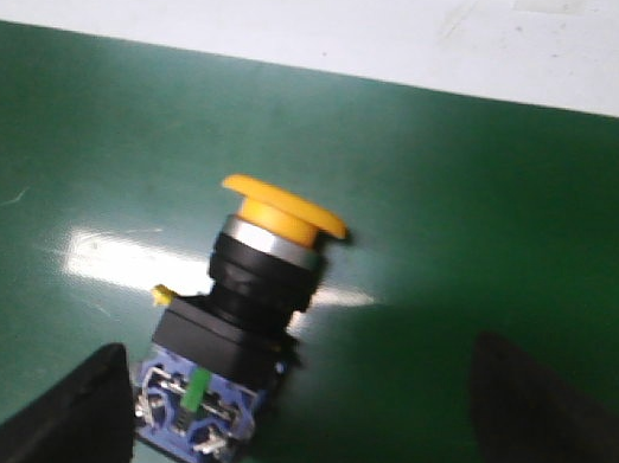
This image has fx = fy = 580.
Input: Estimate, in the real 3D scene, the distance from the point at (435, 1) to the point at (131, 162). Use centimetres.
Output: Approximately 16.2 centimetres.
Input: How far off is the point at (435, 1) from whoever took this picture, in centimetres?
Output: Approximately 27.1 centimetres.
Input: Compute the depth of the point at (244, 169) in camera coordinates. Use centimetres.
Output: Approximately 19.3 centimetres.
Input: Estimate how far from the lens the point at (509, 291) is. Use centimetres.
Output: Approximately 17.9 centimetres.
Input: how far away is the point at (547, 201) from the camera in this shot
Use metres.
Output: Approximately 0.183 metres.
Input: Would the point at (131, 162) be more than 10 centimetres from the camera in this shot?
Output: Yes.
